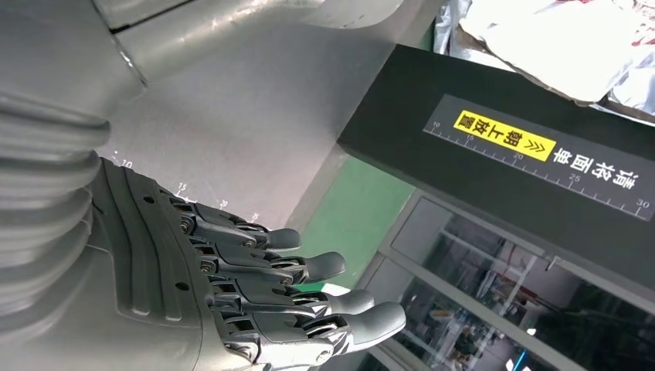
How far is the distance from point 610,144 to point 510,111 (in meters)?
0.079

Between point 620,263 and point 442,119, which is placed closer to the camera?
point 620,263

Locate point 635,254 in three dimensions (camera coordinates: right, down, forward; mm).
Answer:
(220, 46, 235)

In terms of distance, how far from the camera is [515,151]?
29.0cm

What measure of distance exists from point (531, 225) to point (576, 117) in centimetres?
9.9

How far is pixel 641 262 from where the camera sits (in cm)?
23.2

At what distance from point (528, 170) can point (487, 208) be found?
0.151 ft

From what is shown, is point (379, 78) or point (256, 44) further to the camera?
point (379, 78)

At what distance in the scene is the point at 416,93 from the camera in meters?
0.352

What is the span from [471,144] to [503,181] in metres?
0.045

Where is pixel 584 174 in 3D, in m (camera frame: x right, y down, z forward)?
(0.205, -0.012, 0.262)

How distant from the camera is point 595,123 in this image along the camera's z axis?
268 mm

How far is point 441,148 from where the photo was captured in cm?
32.2

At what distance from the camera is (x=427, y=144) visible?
330 millimetres

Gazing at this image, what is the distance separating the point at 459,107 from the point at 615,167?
0.134 meters

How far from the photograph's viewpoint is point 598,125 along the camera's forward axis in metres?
0.267

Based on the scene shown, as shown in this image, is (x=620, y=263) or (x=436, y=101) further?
(x=436, y=101)

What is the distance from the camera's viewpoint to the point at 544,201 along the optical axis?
269 millimetres

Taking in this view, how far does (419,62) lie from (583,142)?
17.5 centimetres

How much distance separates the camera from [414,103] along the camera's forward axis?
1.148 feet

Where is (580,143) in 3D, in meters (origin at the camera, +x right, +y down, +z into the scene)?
(0.208, -0.038, 0.269)
